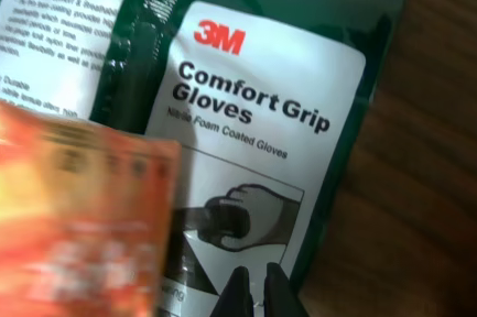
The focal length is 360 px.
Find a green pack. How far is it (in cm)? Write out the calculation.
Location: (246, 52)
Opposite edges: (93, 103), (336, 185)
Size in pixels = √((336 - 93)² + (185 - 103)²) = 256 px
Real size ≈ 8.2 cm
Distance from the camera = focal length × real size / size in pixels = 360 × 8.2 / 256 = 11.5 cm
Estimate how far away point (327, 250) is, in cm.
11.8
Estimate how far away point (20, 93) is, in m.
0.119
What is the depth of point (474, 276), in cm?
11.5
